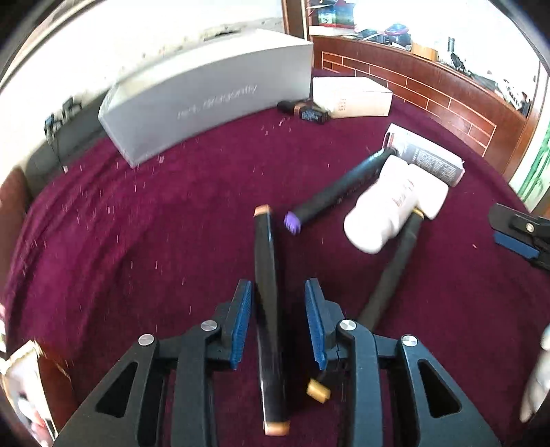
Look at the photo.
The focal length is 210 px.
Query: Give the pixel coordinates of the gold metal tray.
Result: gold metal tray not found
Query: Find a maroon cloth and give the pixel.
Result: (155, 213)
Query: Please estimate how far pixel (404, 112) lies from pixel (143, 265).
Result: 40.8 cm
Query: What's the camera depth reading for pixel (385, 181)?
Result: 13.1 cm
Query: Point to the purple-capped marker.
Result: (339, 187)
